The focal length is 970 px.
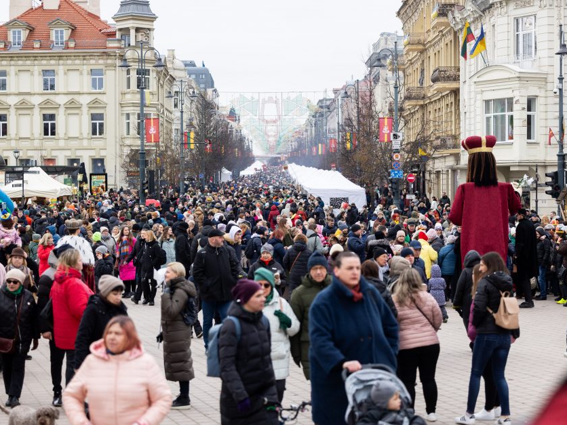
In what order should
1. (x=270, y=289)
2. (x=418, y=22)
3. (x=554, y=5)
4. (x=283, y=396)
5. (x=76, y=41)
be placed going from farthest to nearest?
(x=76, y=41) > (x=418, y=22) > (x=554, y=5) > (x=283, y=396) > (x=270, y=289)

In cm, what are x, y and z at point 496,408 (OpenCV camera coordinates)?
(201, 185, 918)

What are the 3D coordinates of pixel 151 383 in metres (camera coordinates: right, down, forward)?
(-0.73, 0.94, 5.33)

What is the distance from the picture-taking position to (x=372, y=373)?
5.80 metres

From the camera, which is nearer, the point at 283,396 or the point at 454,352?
the point at 283,396

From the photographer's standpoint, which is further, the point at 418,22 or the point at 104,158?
the point at 104,158

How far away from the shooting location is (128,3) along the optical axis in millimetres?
73451

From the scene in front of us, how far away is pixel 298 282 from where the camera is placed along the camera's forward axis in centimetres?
1324

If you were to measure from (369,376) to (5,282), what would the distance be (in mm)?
5328

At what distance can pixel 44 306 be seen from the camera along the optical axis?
9.90 meters

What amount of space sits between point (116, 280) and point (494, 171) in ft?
17.8

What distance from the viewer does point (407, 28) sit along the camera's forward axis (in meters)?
68.3

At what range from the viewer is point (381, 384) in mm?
5623

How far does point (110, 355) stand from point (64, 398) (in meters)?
0.49

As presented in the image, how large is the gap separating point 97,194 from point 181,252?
3647cm

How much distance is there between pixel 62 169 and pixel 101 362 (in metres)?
46.4

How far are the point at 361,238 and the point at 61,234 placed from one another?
7.65 metres

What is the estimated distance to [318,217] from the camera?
31.8 metres

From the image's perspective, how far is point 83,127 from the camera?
75414 mm

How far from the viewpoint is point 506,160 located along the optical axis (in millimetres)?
38119

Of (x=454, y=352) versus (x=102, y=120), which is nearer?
(x=454, y=352)

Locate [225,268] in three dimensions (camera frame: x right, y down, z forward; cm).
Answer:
(-75, 73, 1261)

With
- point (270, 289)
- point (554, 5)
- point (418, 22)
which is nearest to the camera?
point (270, 289)
